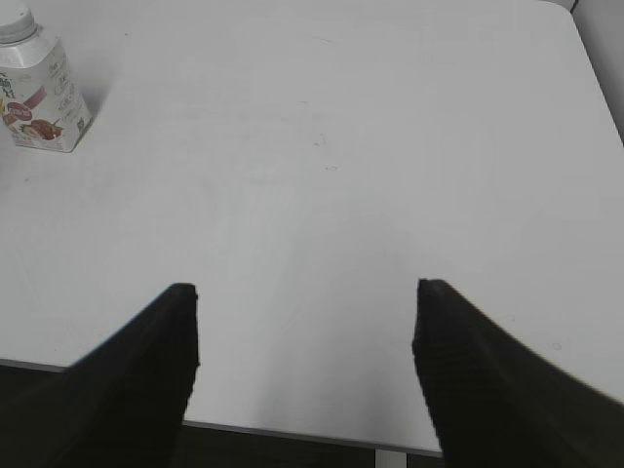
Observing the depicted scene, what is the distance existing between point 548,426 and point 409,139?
1.429ft

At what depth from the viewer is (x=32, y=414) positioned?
2.66 inches

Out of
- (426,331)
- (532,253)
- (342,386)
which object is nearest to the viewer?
(426,331)

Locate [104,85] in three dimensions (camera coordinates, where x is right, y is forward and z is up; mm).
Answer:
(-218, 501, 136)

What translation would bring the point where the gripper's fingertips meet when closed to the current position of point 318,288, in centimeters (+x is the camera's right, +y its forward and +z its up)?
(0.4, 25.5, -3.1)

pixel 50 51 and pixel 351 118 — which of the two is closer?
pixel 50 51

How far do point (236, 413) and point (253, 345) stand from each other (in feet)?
0.154

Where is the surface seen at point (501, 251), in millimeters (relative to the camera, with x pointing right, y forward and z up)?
(159, 407, -30)

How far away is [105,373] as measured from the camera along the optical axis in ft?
0.259

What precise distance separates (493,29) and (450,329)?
608 mm

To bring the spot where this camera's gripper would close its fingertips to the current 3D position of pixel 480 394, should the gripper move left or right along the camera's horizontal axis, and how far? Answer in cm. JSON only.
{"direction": "right", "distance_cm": 3.0}

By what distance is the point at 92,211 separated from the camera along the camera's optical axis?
15.99 inches

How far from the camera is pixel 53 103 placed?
0.403 meters

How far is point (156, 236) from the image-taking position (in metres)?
0.395

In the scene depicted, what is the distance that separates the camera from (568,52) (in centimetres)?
59.0

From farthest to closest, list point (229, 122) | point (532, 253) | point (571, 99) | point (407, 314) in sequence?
point (571, 99)
point (229, 122)
point (532, 253)
point (407, 314)

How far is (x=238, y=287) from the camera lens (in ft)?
1.221

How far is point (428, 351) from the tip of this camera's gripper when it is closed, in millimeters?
30

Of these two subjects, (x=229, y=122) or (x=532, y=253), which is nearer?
(x=532, y=253)

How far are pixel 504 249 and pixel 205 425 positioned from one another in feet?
0.898

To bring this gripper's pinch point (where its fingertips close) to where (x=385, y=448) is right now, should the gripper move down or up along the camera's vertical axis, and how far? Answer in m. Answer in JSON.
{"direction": "down", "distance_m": 0.126}

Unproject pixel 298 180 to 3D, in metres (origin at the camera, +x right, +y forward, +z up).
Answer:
(-0.014, 0.440, 0.033)

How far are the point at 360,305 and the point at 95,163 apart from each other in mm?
271

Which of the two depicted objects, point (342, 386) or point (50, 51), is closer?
point (342, 386)

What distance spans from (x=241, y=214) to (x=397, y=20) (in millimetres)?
355

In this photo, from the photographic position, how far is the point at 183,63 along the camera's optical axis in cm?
53.1

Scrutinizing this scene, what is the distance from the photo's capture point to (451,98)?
52.4 centimetres
